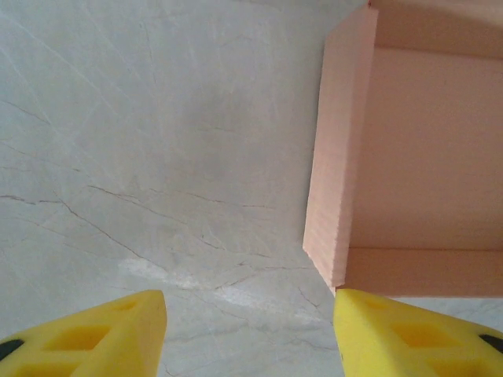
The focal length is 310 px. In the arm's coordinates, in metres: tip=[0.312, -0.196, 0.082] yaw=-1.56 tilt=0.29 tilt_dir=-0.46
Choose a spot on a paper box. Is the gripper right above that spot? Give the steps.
Paper box: at (424, 157)
Going straight down, the gripper lands at: (231, 234)
Gap right in the image ≈ 0.099 m
Gap up in the image ≈ 0.037 m
Image right, in the arm's axes = (cos(yaw), sin(yaw)) = (cos(-1.56), sin(-1.56)) = (0.011, -1.000)
Image up, in the arm's axes = (-sin(yaw), cos(yaw)) = (1.000, 0.011)
Move = gap right * image right + gap up * image up = 0.099 * (0.011, -1.000) + 0.037 * (1.000, 0.011) = (0.038, -0.099) m
Goal = tip + move = (0.312, -0.196) + (0.038, -0.099) = (0.350, -0.295) m
Distance to move = sqrt(0.038^2 + (-0.099)^2) = 0.106 m
Lined up (within 0.02 m)? 0.106 >= 0.02, so no
